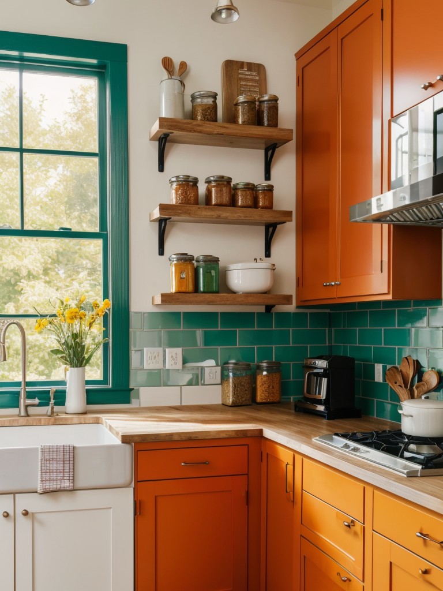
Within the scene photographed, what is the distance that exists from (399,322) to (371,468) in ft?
3.51

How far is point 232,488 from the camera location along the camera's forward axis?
8.27 feet

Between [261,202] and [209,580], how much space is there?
1761 millimetres

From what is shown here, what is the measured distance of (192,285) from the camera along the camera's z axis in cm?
297

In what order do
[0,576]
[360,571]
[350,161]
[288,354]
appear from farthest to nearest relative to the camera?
1. [288,354]
2. [350,161]
3. [0,576]
4. [360,571]

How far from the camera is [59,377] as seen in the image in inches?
120

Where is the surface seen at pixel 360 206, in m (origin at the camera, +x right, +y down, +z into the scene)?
(0.51, -0.32, 2.24)

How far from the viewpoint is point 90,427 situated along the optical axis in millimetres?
2834

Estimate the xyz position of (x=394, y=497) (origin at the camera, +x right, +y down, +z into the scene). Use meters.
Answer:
(0.48, 0.56, 1.70)

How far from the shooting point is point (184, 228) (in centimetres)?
317

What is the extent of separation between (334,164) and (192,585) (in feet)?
6.33

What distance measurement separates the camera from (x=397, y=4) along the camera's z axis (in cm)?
238

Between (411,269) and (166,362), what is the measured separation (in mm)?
1308

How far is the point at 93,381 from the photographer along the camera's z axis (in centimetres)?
309

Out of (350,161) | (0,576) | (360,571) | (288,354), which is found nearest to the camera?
(360,571)

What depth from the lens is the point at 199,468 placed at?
8.10 feet

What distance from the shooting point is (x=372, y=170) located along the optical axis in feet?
8.28

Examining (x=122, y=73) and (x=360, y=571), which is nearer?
(x=360, y=571)

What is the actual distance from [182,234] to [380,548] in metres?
1.87

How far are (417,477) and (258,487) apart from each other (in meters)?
0.98

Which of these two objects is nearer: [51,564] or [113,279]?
[51,564]

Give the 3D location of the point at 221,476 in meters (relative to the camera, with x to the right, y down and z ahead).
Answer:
(0.00, 0.74, 2.50)

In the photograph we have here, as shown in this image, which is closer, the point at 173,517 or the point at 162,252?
the point at 173,517
